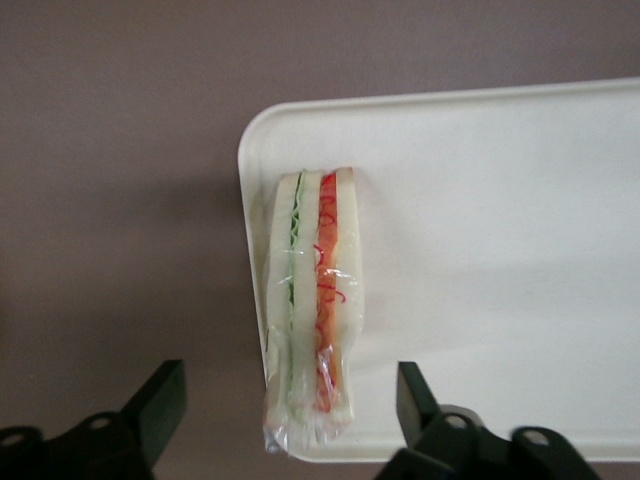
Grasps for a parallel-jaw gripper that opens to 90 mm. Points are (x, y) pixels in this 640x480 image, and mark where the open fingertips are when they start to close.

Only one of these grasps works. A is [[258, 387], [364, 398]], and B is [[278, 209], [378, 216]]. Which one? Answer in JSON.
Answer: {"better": "A", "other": "slips"}

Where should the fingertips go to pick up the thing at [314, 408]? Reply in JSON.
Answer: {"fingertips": [[240, 354], [393, 343]]}

